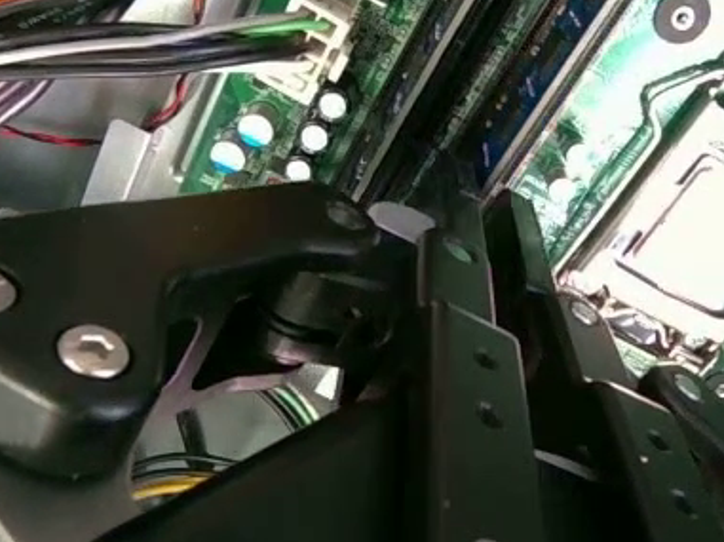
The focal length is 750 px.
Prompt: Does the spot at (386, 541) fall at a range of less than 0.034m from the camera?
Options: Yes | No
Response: No

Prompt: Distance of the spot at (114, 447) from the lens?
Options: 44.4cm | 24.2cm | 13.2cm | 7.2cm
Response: 7.2cm

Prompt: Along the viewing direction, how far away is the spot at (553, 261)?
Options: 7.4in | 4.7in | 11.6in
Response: 7.4in

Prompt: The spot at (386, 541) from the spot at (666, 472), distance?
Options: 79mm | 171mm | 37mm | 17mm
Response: 37mm

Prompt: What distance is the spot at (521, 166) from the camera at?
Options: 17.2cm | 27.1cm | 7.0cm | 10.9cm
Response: 17.2cm

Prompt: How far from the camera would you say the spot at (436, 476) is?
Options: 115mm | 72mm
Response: 72mm

